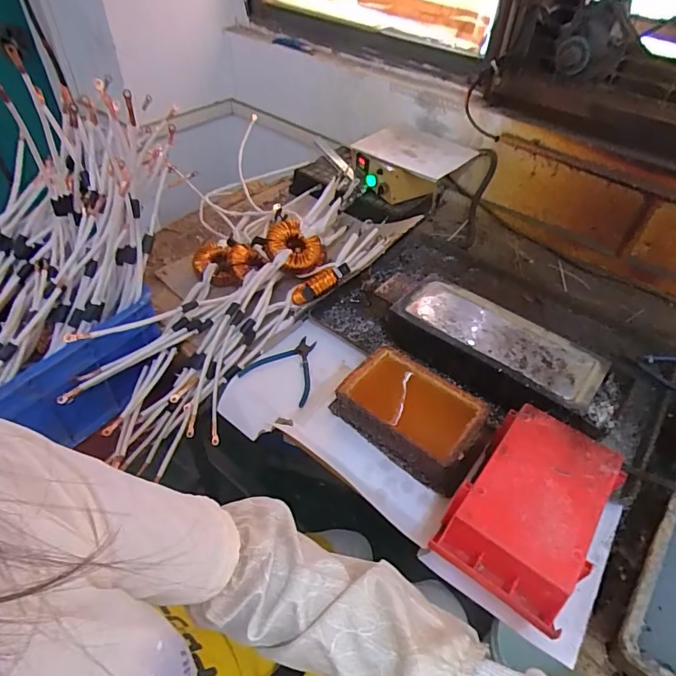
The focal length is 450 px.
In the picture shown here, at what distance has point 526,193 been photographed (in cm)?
112.1

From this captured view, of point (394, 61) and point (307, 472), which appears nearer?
point (394, 61)

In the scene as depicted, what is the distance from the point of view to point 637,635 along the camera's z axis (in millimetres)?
469

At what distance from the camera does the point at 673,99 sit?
0.85m

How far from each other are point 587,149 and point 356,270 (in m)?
0.57

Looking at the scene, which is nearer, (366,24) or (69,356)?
(69,356)

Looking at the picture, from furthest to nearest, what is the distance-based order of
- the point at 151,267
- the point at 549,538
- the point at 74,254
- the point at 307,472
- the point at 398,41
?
the point at 307,472 → the point at 398,41 → the point at 151,267 → the point at 74,254 → the point at 549,538

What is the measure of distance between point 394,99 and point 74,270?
0.89 m

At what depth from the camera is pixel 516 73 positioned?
103.0 cm

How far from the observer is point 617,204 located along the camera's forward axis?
0.98 meters

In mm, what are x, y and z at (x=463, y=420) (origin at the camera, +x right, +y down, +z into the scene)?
(189, 125, 679)

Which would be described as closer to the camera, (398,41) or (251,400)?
(251,400)

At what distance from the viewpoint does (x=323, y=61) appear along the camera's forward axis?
134.8 cm

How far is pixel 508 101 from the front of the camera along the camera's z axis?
1.05 m

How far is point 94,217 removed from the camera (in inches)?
31.13

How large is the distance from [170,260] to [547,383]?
0.82 metres

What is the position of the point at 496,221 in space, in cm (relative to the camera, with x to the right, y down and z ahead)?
(40.3, -29.5, 115.3)

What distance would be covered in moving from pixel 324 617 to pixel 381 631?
45 millimetres

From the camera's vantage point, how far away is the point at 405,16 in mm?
1154

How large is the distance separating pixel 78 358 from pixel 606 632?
83.3 cm

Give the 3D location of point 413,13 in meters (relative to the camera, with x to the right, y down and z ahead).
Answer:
(0.189, -0.803, 1.138)

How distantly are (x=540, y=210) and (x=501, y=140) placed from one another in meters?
0.19

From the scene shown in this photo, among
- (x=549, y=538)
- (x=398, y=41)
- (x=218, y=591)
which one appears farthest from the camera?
(x=398, y=41)
